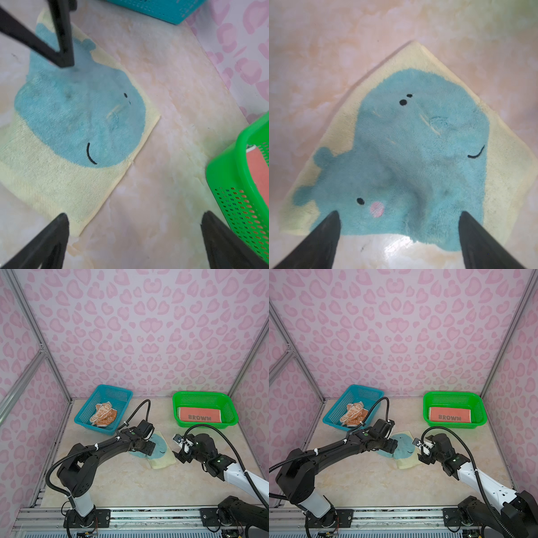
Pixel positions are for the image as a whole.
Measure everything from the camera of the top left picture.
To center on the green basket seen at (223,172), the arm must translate right.
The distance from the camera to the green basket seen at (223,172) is 24.7 centimeters.
